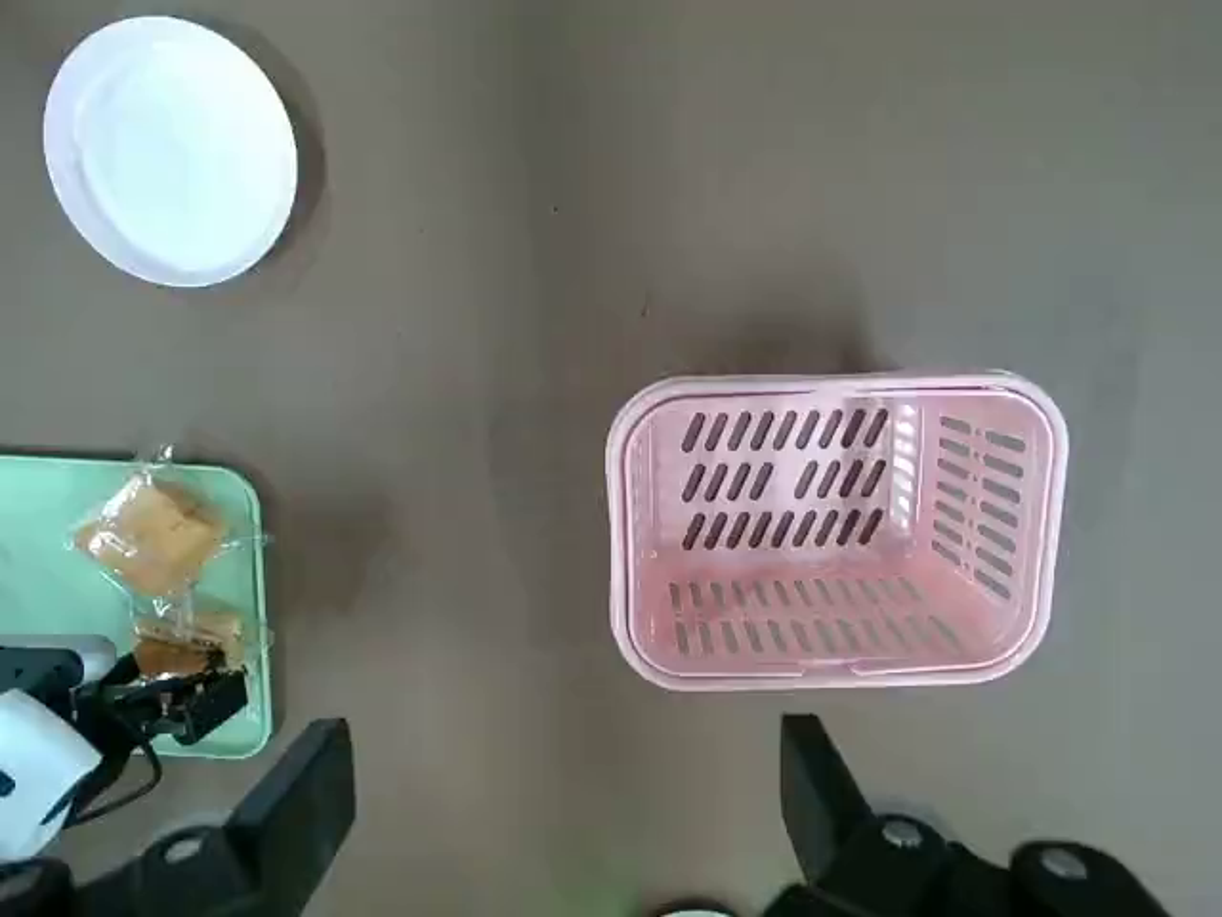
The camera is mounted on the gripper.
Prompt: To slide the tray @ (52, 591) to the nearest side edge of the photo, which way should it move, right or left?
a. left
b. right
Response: a

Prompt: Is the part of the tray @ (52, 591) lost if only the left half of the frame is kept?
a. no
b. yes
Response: a

